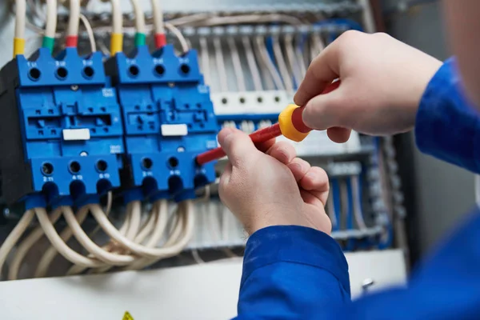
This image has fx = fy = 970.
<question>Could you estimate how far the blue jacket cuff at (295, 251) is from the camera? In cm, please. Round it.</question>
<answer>Along the camera's viewing axis, the blue jacket cuff at (295, 251) is 77 centimeters out.</answer>
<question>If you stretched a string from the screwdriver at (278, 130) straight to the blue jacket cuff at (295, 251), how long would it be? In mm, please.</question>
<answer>Measured point to point, the screwdriver at (278, 130) and the blue jacket cuff at (295, 251) are 128 millimeters apart.</answer>
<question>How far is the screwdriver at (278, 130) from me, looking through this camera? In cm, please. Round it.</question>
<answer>The range from the camera to the screwdriver at (278, 130) is 85 centimeters.</answer>
